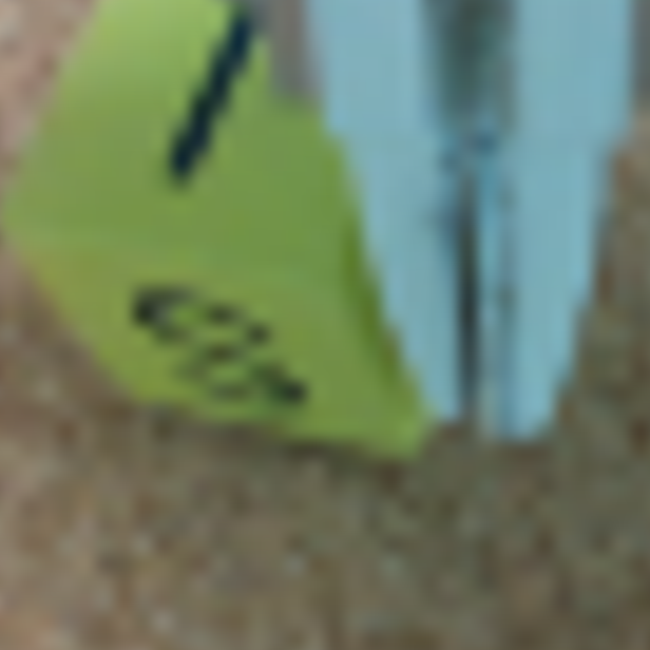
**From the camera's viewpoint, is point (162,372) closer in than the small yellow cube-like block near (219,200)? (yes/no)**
no

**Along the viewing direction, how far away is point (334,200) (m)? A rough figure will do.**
0.18m

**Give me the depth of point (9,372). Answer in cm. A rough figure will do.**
21cm

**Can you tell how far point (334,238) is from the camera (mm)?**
184mm

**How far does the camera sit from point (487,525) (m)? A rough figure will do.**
0.20m

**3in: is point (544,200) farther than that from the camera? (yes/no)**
yes

